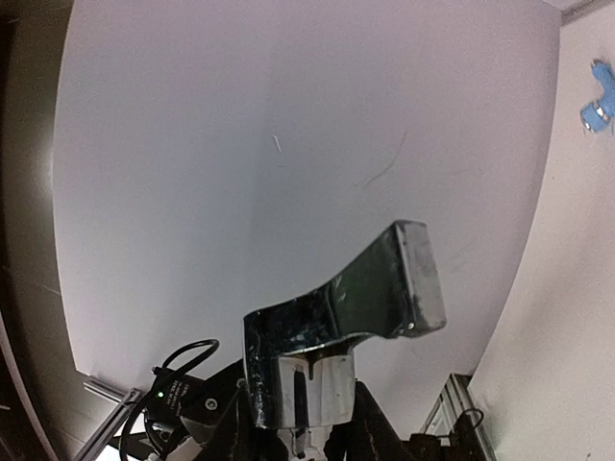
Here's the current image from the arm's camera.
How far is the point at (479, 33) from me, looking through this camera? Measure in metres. 0.425 m
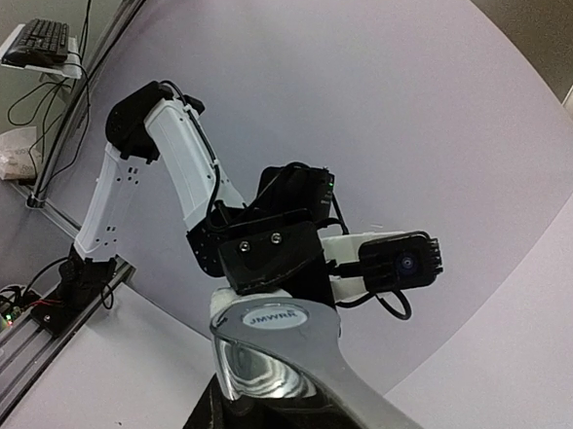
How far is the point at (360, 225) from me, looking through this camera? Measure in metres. 0.686 m
